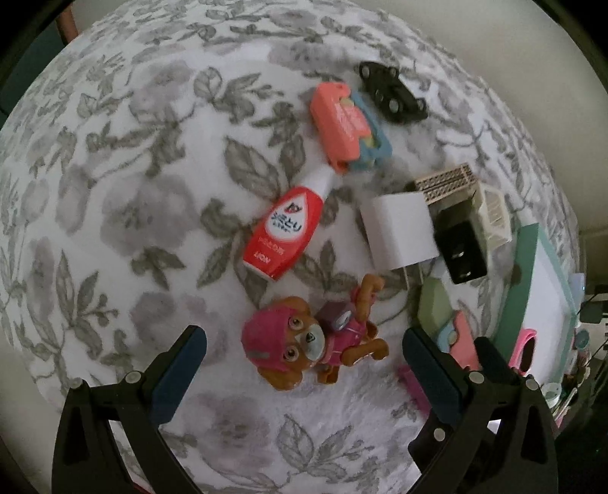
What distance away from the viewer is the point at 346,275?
14.1 centimetres

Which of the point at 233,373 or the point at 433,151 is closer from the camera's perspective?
the point at 233,373

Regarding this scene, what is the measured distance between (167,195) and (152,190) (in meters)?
0.014

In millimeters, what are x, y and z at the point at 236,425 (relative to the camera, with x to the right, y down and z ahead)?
(-43, 106, 119)

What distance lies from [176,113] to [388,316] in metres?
0.211

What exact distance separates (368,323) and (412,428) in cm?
11.1

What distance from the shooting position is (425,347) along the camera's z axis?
0.086 metres

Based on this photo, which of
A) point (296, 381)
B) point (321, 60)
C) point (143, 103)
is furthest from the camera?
point (321, 60)

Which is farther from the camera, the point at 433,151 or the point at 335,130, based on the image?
the point at 433,151

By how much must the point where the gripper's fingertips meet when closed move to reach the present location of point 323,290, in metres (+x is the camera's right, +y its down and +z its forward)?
(0.012, -0.017, 0.007)

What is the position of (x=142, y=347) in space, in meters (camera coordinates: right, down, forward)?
(-0.101, 0.054, 0.114)

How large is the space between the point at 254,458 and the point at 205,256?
0.468 ft

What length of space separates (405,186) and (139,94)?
23.8cm

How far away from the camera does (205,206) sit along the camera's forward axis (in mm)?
130

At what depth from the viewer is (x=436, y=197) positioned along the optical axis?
0.471 feet

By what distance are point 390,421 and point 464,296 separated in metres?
0.115

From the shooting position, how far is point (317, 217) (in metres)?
0.126

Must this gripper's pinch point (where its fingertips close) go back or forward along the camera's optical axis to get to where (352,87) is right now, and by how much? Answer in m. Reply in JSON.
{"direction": "forward", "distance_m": 0.028}

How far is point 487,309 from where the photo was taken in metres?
0.164

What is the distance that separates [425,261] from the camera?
0.503 feet

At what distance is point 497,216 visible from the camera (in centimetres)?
14.1

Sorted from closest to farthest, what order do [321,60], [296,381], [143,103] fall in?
[296,381] → [143,103] → [321,60]

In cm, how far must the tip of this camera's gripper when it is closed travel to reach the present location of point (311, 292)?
1.9

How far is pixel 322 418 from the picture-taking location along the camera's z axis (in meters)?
0.130

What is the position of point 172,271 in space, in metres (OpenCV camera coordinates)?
(-0.077, 0.006, 0.123)

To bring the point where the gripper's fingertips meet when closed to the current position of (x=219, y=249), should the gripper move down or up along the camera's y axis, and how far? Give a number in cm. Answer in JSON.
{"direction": "up", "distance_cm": 4.2}

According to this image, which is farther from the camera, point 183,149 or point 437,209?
point 437,209
